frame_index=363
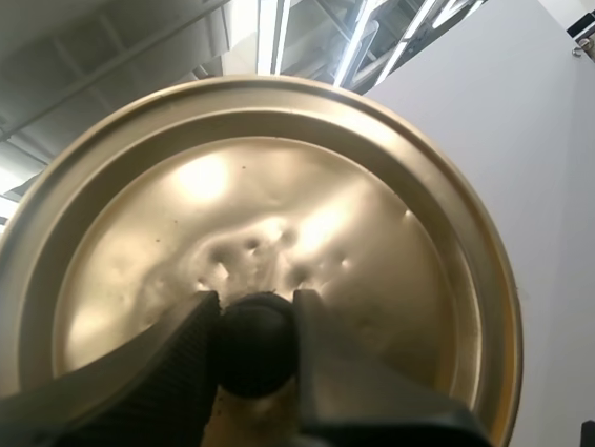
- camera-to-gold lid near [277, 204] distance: 0.15 m.
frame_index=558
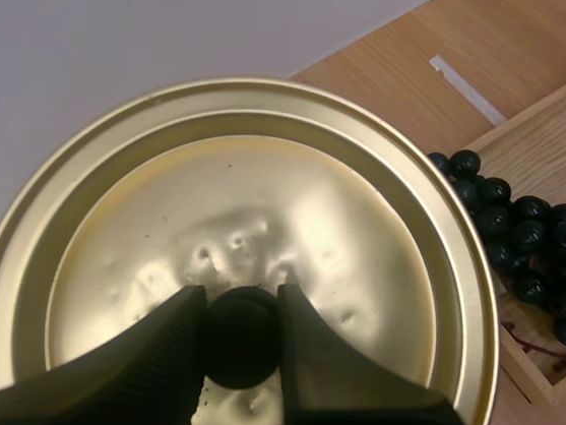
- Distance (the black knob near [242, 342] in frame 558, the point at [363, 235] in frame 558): 0.06 m.
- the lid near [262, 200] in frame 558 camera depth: 0.15 m.
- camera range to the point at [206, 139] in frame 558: 0.16 m.
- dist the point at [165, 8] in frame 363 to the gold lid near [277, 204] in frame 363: 2.60 m.
